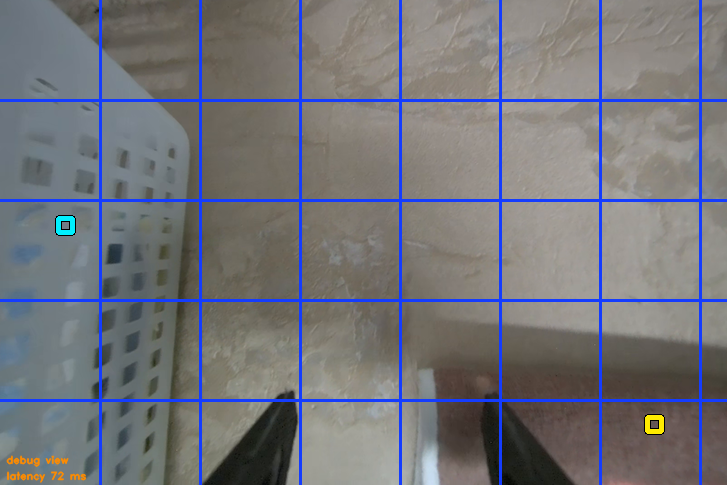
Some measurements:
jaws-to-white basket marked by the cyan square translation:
left 9.3cm, up 4.3cm, forward 1.6cm
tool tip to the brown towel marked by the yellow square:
8.7cm
